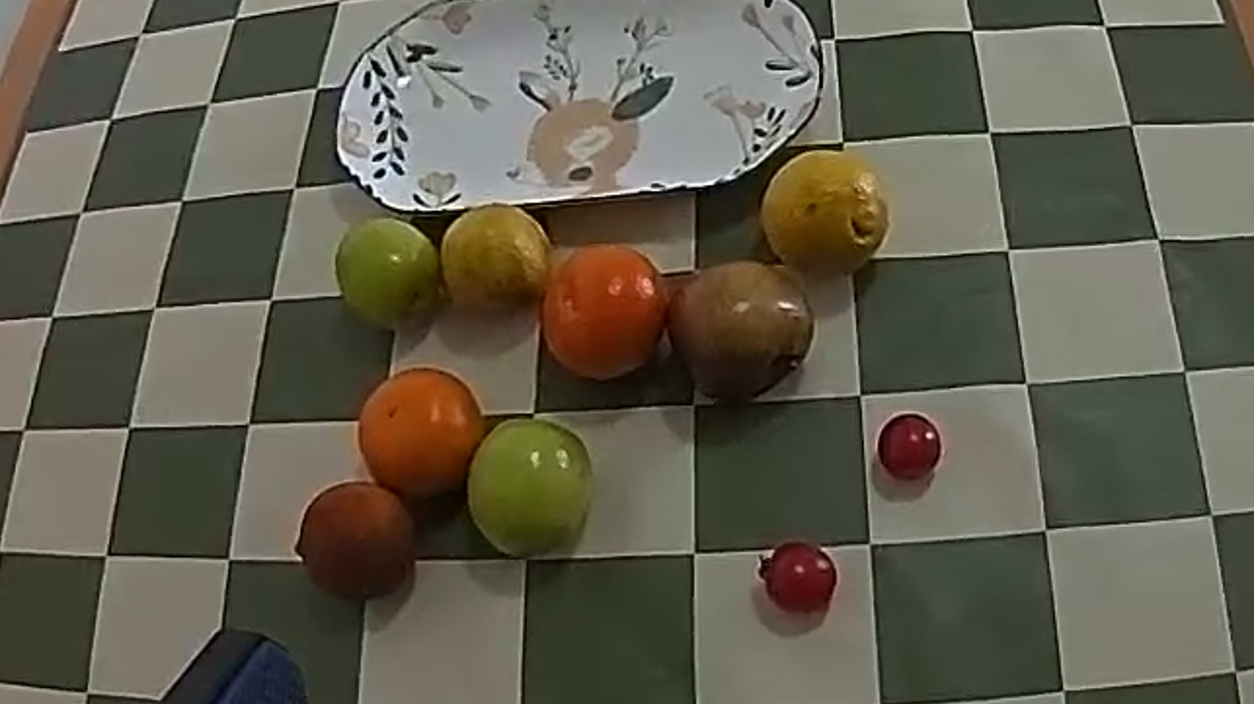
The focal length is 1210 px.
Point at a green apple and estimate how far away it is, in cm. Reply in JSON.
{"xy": [531, 474], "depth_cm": 51.1}
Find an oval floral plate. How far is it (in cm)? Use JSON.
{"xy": [595, 88], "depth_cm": 66.2}
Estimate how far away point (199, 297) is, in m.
0.620
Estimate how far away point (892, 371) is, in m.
0.571
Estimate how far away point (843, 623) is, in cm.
51.1
